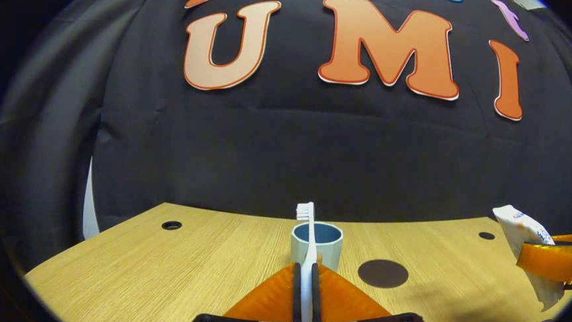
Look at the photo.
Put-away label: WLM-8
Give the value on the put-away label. WLM-8
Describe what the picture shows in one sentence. A gripper with orange parts holds a white toothbrush in front of a light blue cup on a wooden table, with a black cloth and large orange letters behind it.
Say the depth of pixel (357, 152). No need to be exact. 50 cm
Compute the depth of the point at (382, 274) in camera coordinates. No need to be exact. 30 cm
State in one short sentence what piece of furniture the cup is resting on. The cup is on a wooden table.
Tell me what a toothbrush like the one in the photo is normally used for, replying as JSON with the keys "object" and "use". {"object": "toothbrush", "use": "cleaning teeth"}
